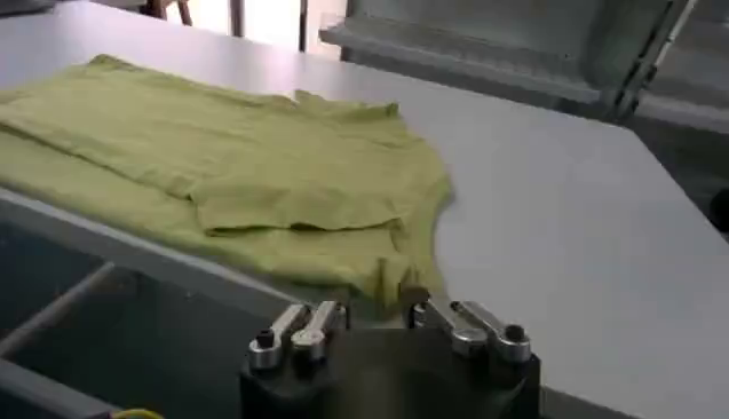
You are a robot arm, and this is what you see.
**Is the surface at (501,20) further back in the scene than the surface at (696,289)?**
Yep.

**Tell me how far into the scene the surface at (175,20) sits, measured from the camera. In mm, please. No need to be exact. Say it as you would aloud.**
Two thousand sixty-seven millimetres.

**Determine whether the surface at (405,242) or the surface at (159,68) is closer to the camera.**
The surface at (405,242).

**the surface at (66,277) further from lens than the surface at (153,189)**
Yep.

